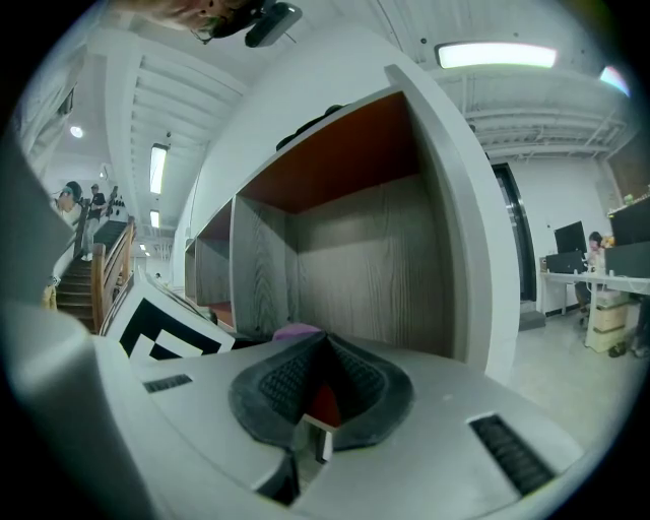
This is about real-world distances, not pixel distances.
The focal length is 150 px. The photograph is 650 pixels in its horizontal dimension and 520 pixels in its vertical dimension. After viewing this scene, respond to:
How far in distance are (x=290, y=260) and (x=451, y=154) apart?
27.8cm

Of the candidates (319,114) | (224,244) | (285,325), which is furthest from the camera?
(224,244)

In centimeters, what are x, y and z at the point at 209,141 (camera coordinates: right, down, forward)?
(-156.4, -153.9, 146.6)

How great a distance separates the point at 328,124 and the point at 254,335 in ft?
0.93

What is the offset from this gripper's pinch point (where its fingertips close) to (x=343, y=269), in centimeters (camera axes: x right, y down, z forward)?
(3.7, -3.0, 13.9)

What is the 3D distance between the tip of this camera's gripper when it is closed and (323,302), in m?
0.16

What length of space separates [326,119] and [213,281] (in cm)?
50.6

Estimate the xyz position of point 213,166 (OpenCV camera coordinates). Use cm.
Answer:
(-85.4, -68.4, 90.9)

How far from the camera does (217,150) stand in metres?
0.94

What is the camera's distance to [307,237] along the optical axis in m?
0.30

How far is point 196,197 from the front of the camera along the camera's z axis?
1220 millimetres

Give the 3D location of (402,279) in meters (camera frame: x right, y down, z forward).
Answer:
(0.105, 0.033, 0.193)

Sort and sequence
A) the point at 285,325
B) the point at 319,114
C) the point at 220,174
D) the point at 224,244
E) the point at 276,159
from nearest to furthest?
1. the point at 276,159
2. the point at 285,325
3. the point at 319,114
4. the point at 224,244
5. the point at 220,174

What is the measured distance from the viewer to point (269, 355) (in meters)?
0.07

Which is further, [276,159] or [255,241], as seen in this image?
[255,241]

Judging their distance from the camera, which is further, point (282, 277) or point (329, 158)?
point (282, 277)

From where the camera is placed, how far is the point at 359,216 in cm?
23.5

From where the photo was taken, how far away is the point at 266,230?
0.25m

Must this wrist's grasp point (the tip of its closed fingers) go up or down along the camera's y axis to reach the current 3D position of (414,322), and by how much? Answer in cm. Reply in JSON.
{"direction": "down", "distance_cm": 3.7}

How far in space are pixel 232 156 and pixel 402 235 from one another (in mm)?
901

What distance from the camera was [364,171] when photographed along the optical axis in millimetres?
185

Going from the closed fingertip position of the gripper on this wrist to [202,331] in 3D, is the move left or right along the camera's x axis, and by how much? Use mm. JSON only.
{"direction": "left", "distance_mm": 61}

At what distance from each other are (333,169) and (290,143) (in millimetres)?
62

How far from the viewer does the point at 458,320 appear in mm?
71

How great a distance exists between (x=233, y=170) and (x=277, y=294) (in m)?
0.68

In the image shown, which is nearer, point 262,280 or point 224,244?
point 262,280

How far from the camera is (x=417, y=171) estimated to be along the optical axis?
0.584 ft
